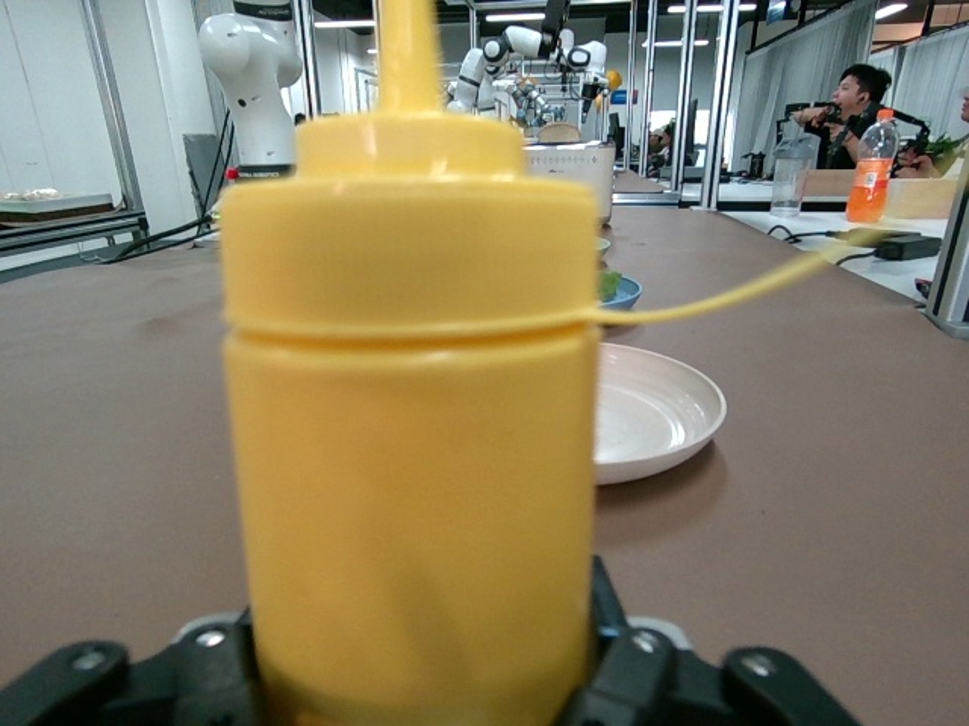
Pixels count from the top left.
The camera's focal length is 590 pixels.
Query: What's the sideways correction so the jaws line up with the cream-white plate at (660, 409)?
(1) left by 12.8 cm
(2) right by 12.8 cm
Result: (2)
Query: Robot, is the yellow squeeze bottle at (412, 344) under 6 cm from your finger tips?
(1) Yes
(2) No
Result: (2)
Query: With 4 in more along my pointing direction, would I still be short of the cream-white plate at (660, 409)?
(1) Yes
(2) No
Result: (1)
